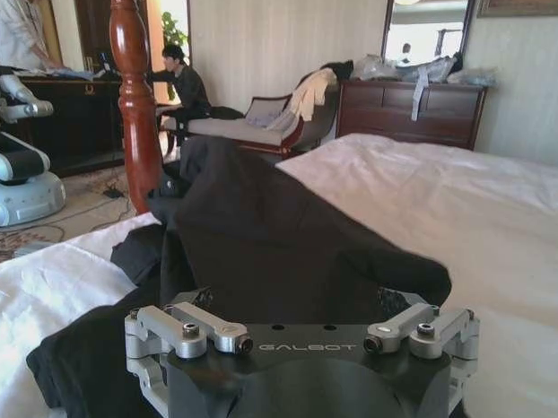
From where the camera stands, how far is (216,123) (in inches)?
148.34

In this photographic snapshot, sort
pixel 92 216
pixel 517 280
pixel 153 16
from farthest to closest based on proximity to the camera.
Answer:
pixel 153 16
pixel 92 216
pixel 517 280

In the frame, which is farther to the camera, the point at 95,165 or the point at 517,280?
the point at 95,165

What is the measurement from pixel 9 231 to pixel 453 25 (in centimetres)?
360.8

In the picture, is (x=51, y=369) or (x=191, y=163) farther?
(x=191, y=163)

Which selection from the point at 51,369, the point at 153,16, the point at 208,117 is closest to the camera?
the point at 51,369

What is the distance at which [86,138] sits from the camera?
3232mm

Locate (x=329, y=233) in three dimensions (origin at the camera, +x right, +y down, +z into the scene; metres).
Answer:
(0.048, 0.023, 0.331)

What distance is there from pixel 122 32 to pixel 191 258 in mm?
706

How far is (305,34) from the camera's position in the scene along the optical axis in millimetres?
3671

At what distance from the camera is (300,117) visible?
3.13m

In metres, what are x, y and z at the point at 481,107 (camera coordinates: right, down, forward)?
(1.543, -0.778, 2.669)

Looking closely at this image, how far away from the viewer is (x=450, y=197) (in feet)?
2.90

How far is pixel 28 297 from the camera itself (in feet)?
1.45

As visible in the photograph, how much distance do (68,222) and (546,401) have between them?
7.882 ft

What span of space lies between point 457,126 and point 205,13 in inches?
124.90

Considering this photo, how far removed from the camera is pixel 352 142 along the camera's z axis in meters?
1.55

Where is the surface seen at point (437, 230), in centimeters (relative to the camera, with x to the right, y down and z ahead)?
(31.3, 4.4, 69.3)

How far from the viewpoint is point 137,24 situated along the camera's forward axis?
791mm

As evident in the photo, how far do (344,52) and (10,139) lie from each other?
2923 millimetres

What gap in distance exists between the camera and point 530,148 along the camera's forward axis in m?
3.00

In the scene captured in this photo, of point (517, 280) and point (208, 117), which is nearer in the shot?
point (517, 280)

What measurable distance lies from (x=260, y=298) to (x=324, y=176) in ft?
2.59
